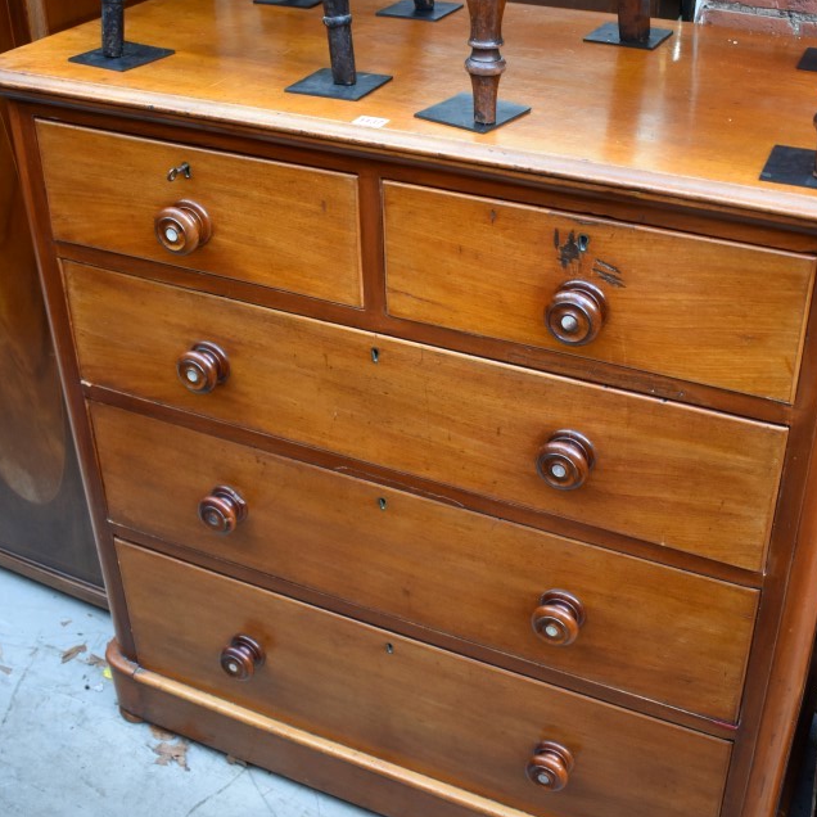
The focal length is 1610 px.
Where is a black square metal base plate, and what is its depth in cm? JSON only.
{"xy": [465, 113], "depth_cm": 186.1}
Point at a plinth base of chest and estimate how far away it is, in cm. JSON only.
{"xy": [438, 806], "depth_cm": 226.4}
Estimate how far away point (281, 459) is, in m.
2.147
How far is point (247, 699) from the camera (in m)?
2.398
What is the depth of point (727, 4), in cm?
228.3
